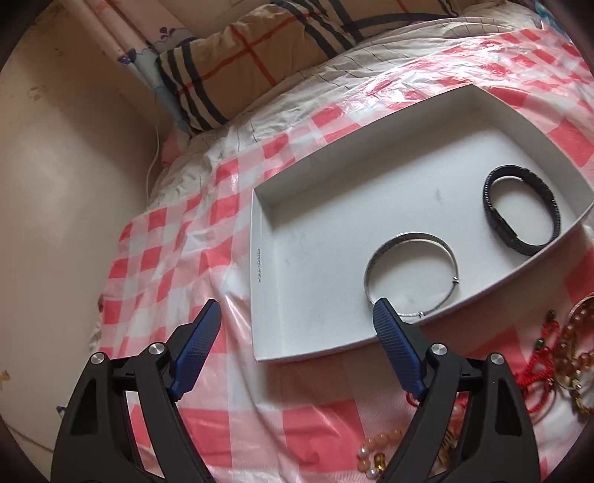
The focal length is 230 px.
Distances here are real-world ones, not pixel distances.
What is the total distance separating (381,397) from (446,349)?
7.3 cm

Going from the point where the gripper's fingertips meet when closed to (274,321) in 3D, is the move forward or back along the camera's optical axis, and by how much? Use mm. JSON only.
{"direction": "forward", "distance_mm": 52}

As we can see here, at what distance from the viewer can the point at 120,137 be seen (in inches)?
26.69

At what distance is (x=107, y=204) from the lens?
577mm

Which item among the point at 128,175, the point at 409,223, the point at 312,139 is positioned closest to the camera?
the point at 409,223

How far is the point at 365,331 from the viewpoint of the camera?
0.471ft

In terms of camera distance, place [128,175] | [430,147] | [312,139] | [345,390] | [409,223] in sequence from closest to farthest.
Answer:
[345,390]
[409,223]
[430,147]
[312,139]
[128,175]

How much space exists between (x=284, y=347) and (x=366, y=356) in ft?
0.225

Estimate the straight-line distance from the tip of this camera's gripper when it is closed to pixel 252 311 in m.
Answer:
0.056

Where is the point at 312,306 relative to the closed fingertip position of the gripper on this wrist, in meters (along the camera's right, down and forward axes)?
(0.014, 0.017, 0.047)

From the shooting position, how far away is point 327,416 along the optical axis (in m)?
0.121

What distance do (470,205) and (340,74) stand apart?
516 millimetres

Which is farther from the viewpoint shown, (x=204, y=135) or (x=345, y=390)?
(x=204, y=135)

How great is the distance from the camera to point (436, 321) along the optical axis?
118 mm

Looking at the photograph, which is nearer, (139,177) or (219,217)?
(219,217)

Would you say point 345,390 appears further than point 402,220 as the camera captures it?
No

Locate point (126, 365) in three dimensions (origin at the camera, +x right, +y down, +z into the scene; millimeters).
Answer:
(-65, 47, 61)

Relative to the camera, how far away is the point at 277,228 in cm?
24.9

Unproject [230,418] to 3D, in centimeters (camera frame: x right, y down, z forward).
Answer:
(-5.3, 14.5, 14.1)

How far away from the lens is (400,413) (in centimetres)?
9.9

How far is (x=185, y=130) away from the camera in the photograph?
707 mm

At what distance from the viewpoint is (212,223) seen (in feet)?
1.158

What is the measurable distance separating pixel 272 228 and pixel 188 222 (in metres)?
0.243

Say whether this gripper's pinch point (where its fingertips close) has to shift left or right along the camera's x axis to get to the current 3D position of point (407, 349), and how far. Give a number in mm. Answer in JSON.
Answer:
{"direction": "right", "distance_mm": 43}

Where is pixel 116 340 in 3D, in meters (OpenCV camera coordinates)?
(-0.339, 0.186, 0.303)

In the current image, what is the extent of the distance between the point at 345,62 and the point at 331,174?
1.576 feet

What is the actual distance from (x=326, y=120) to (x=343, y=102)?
5.8cm
